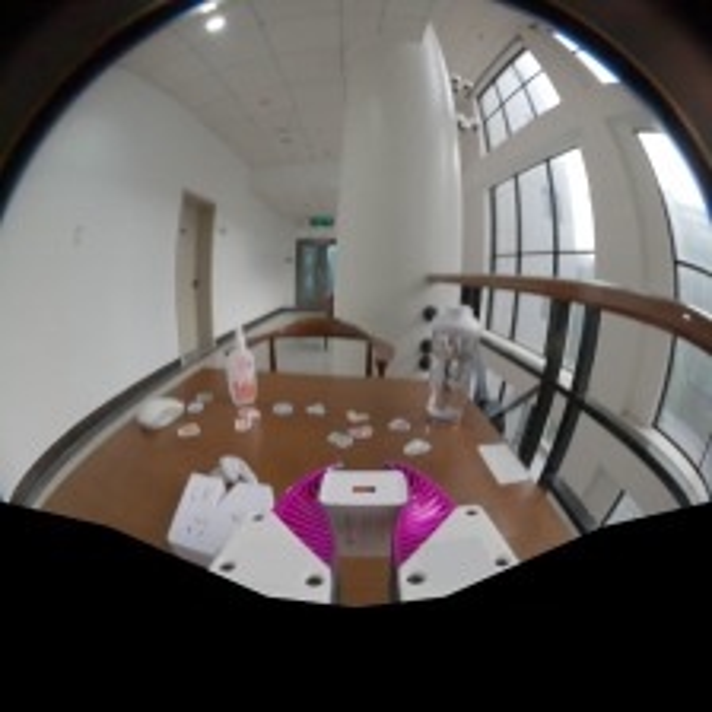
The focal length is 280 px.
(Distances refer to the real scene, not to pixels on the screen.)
**How far is it from the spot at pixel <526, 262> over to the spot at pixel <274, 249>? Use a full sentence.**
distance from the spot at pixel <526, 262> to the spot at pixel <274, 249> is roughly 5.46 m

**Determine the additional camera distance of the spot at pixel <211, 211> over the spot at pixel <354, 462>. Use a full sentence.**
The spot at pixel <211, 211> is more remote from the camera than the spot at pixel <354, 462> by 2.62 m.

**the spot at pixel <274, 249> vs the spot at pixel <173, 220>, which is further away
Use a full sentence.**
Of the two, the spot at pixel <274, 249> and the spot at pixel <173, 220>, the farther is the spot at pixel <274, 249>.

**So how far is the spot at pixel <211, 211> from the spot at pixel <166, 224>? Use a full sentence.**
As the crow flies, the spot at pixel <211, 211> to the spot at pixel <166, 224> is 0.99 m.

**Is the spot at pixel <166, 224> further back in the scene than the spot at pixel <449, 462>? (yes/no)**
Yes

**What's the distance to the spot at pixel <526, 262> from the camera position? Use a full sentence.**
Measured from the camera, the spot at pixel <526, 262> is 4.48 m away.

